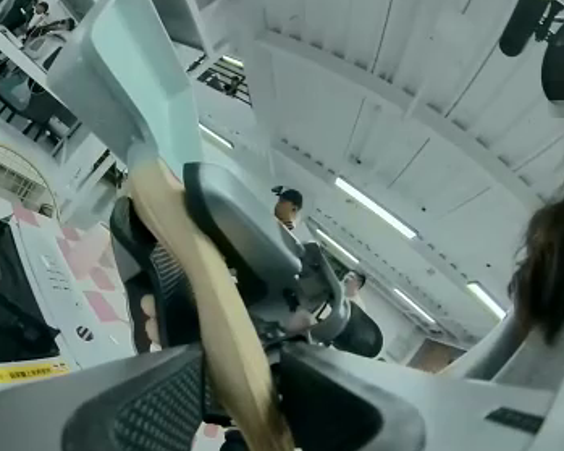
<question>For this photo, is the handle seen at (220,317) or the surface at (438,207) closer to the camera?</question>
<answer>The handle seen at (220,317) is nearer the lens.</answer>
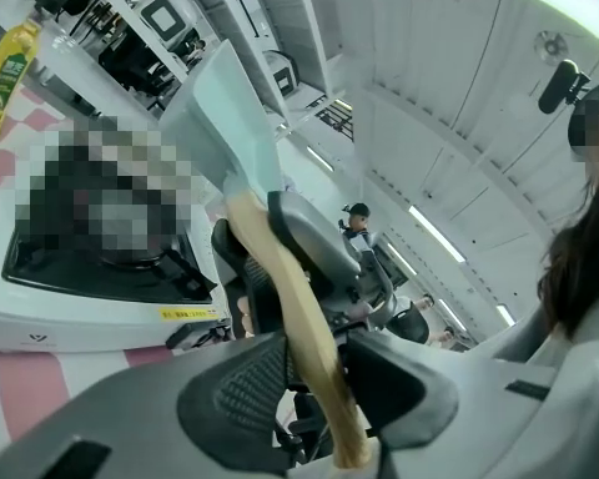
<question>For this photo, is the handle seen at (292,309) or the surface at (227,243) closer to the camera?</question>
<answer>The handle seen at (292,309) is nearer the lens.</answer>
